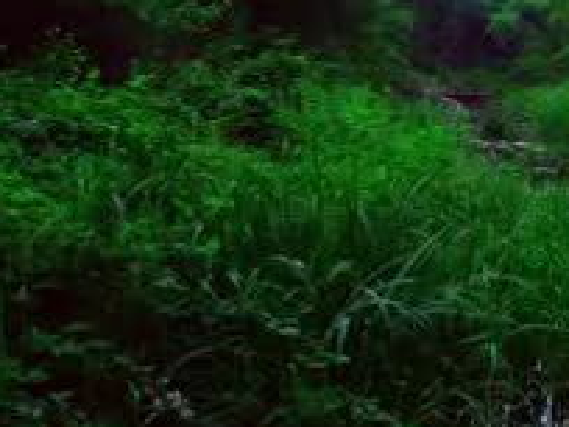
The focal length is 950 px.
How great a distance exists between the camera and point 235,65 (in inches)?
390

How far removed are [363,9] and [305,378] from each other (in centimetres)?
1358

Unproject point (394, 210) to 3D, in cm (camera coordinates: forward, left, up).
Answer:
(444, -52, 1)

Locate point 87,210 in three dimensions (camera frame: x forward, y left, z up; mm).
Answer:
(3779, 726, 21)

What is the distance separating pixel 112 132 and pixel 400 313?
180cm

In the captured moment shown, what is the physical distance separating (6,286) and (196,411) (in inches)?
26.3

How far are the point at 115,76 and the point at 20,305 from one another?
6.54 metres

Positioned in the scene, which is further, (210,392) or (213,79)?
(213,79)

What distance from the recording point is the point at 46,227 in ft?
9.98

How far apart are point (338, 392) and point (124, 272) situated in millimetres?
773

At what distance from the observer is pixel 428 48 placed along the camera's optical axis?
1476 inches

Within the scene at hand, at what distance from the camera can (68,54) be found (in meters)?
7.53

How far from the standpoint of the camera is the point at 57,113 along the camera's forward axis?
16.2 ft

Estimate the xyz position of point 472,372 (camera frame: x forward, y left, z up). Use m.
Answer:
(3.96, -0.79, -0.66)

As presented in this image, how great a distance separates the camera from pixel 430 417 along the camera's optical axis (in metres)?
3.58

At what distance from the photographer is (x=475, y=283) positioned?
428 cm

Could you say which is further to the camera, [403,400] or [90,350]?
[403,400]

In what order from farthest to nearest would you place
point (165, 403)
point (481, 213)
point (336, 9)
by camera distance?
point (336, 9) > point (481, 213) > point (165, 403)

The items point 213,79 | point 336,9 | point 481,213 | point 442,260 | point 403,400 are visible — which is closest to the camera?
point 403,400

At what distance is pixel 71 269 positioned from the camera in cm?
306

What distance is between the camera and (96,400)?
2845 mm

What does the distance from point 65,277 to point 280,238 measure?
113 cm
